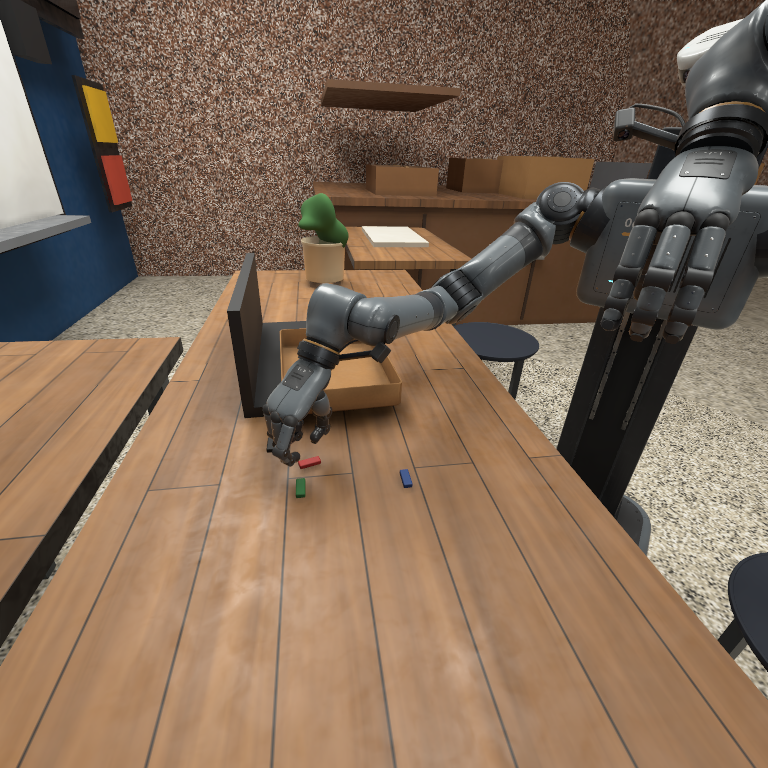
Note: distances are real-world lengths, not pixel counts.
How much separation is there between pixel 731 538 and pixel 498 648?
1637 millimetres

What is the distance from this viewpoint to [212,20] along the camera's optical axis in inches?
133.26

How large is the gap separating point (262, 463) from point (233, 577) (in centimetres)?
20.3

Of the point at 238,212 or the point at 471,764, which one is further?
the point at 238,212

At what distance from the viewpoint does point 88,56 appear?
3368mm

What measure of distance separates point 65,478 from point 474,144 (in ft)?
15.19

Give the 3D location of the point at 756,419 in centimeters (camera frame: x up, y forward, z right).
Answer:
(-19.6, 224.1, 206.0)

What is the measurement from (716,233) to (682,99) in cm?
570.7

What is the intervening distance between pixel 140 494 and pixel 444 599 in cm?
44.6

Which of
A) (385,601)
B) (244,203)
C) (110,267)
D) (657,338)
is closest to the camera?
(385,601)

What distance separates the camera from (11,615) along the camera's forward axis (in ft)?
1.50

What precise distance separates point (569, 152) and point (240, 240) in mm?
3635

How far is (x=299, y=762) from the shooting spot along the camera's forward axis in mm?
334

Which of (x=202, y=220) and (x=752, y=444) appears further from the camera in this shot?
(x=202, y=220)

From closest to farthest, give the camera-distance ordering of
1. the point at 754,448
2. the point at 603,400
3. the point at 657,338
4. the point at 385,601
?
the point at 385,601 < the point at 657,338 < the point at 603,400 < the point at 754,448

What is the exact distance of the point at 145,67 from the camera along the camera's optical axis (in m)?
3.46

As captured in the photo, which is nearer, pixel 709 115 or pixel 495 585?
pixel 709 115

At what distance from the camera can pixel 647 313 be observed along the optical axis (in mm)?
327

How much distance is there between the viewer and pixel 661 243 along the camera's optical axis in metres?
0.32

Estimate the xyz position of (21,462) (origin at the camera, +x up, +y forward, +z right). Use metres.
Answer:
(-0.123, 0.634, -0.567)

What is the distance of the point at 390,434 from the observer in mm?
732

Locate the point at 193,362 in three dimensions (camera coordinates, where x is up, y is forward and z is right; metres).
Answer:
(0.050, 0.950, -0.447)

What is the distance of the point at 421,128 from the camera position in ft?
13.18
